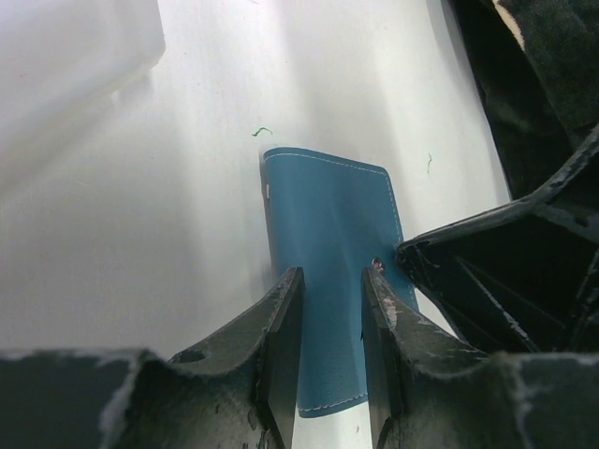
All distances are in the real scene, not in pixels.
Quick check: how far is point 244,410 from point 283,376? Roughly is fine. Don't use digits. Thirty-six millimetres
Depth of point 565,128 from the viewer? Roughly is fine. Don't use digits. Two hundred ninety-four millimetres
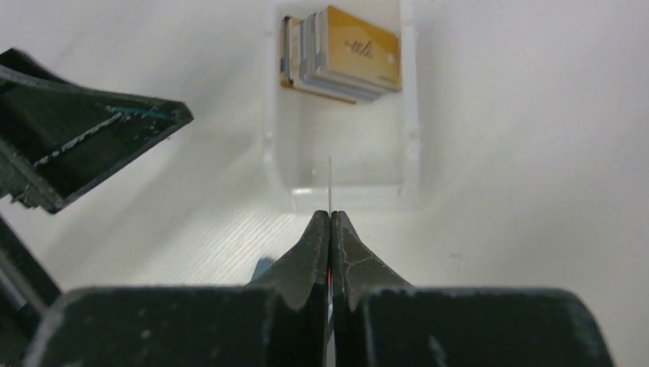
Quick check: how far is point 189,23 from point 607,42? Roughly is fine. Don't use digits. Four hundred seven millimetres
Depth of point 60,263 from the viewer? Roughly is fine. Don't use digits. Four hundred nine millimetres
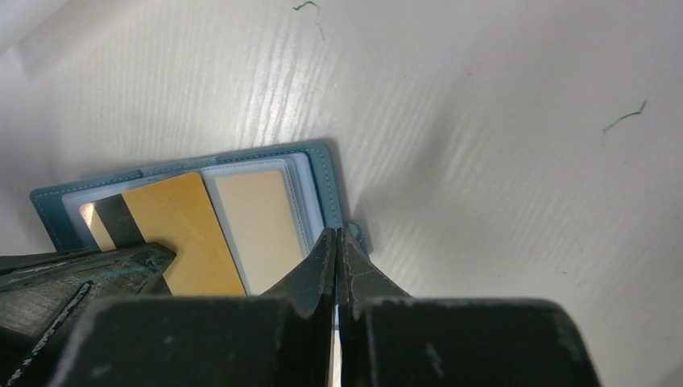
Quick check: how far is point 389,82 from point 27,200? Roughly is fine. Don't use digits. Two hundred twenty-four millimetres
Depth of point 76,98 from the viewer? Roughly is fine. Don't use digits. One hundred eighty millimetres
